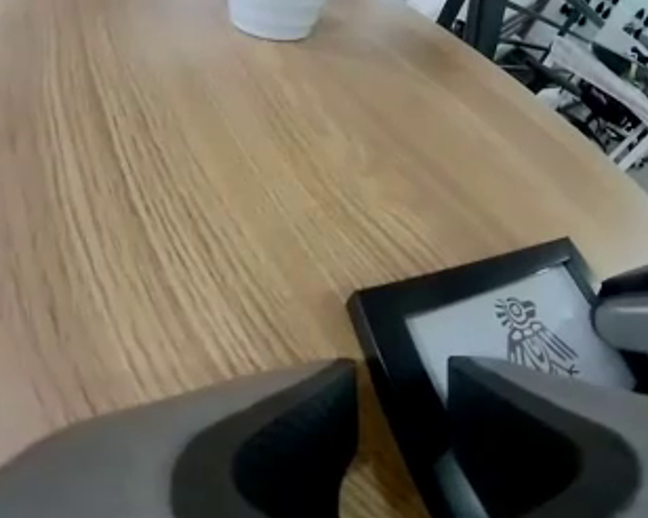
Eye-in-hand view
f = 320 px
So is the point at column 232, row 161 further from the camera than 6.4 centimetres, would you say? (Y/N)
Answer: Y.
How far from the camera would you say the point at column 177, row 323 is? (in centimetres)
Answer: 11.5 centimetres.
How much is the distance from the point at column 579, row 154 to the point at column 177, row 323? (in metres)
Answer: 0.413 metres.
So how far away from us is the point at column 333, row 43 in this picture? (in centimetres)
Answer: 26.7 centimetres.
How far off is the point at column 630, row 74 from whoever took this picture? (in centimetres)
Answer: 102.0 centimetres.
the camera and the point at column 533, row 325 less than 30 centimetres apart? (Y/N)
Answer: Y.
